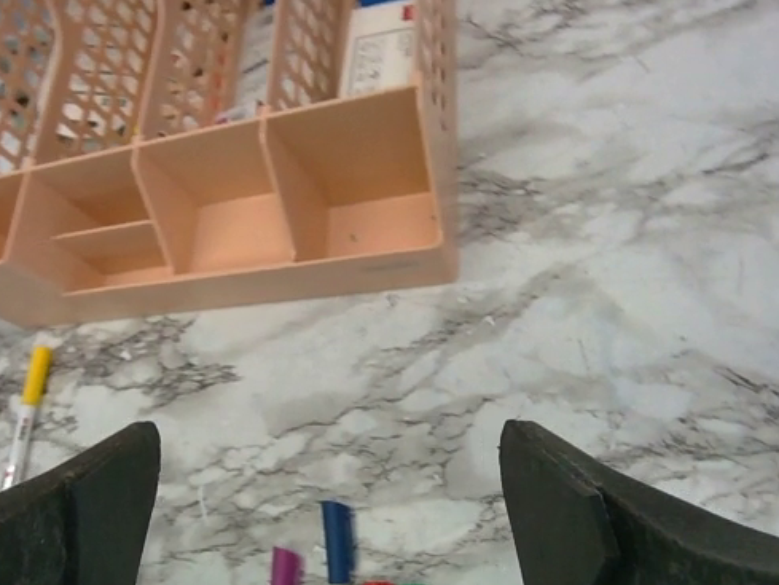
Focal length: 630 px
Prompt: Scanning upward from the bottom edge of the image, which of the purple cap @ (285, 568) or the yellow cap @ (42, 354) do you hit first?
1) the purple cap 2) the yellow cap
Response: 1) the purple cap

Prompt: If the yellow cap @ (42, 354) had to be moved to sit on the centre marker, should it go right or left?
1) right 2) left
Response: 1) right

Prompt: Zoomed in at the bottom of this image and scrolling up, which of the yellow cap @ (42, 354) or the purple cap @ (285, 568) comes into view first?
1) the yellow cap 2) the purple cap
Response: 2) the purple cap

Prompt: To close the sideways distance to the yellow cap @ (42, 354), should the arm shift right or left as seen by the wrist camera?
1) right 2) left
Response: 2) left

